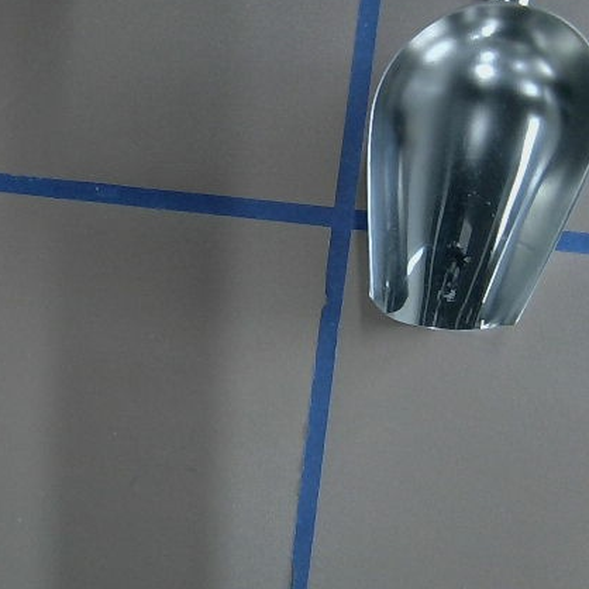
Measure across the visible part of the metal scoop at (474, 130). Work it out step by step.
Physical size ≈ 9.8 cm
Edges: (374, 97), (588, 169)
Size in the image = √((588 − 374)² + (169 − 97)²) = 226 px
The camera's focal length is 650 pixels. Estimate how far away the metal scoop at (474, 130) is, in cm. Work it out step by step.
Depth = focal length × physical size / size in the image = 650 × 9.8 / 226 = 28.2 cm
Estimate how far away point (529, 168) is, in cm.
28.7
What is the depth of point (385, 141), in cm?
29.8
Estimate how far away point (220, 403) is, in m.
0.339
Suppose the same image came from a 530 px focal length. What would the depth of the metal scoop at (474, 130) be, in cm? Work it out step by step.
Depth = focal length × physical size / size in the image = 530 × 9.8 / 226 = 23.0 cm
